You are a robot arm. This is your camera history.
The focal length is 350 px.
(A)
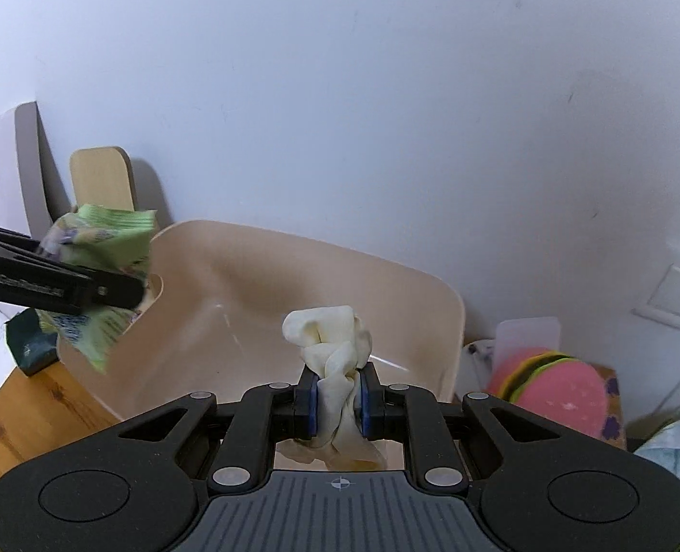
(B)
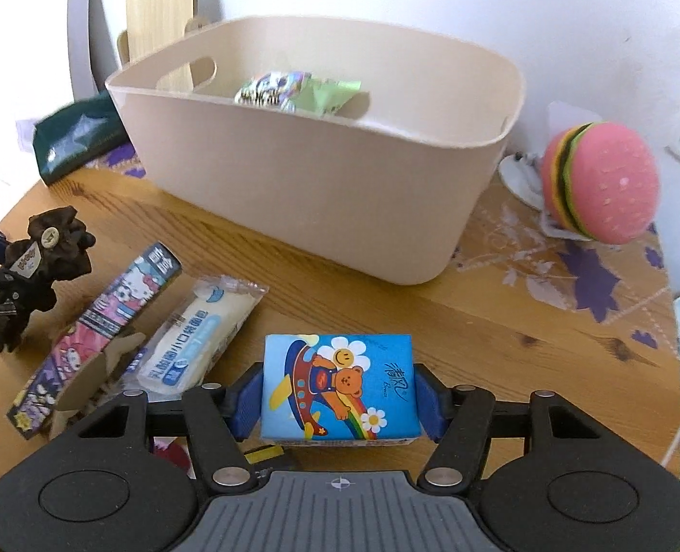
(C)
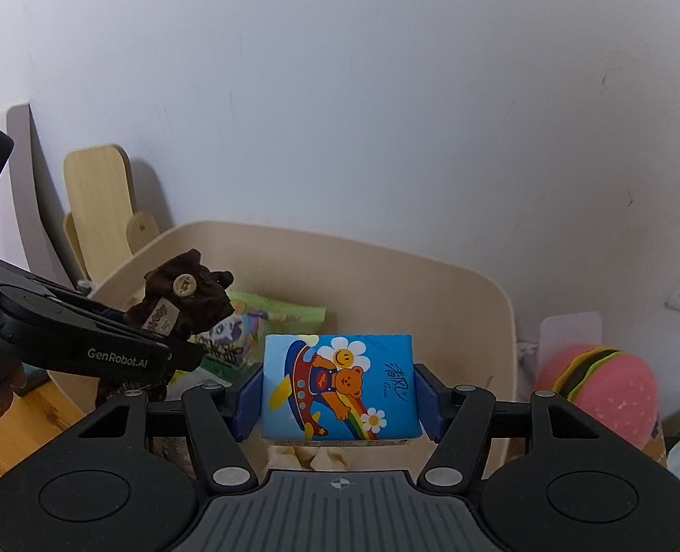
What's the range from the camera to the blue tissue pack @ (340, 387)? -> 11.6 cm.
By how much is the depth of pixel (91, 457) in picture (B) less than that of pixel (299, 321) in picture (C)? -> 24.0 cm.
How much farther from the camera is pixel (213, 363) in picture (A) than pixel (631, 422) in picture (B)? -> 17.0 cm.
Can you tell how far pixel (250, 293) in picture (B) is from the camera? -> 22.4 cm.
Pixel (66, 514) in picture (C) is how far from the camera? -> 3.7 cm.
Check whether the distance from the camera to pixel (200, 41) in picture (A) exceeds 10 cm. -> Yes.
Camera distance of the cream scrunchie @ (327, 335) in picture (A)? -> 12.8 cm.
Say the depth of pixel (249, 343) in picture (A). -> 36.3 cm.
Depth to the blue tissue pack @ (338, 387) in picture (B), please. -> 11.8 cm.
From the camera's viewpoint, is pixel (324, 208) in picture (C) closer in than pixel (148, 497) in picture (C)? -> No.
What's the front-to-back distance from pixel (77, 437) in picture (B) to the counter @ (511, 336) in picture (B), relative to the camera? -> 15.6 cm.
